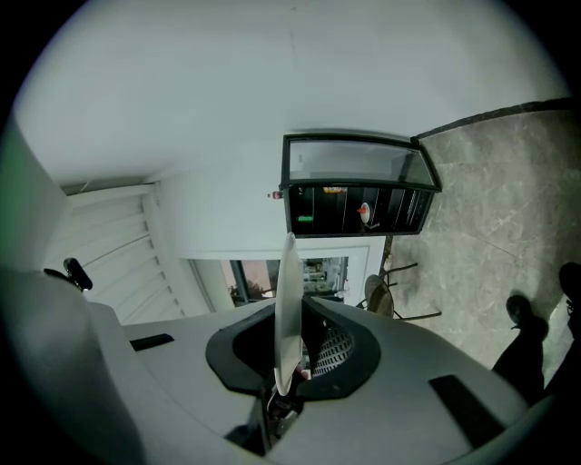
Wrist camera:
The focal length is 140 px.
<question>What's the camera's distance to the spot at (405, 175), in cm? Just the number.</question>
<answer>70.1</answer>
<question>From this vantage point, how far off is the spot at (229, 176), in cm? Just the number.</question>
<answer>107.9</answer>
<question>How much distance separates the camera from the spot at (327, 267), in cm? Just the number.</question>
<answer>175.7</answer>
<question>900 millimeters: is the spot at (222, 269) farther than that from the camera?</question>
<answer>yes</answer>
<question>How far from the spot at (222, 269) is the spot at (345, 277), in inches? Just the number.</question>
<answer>65.0</answer>
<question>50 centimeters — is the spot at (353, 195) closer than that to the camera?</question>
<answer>no</answer>
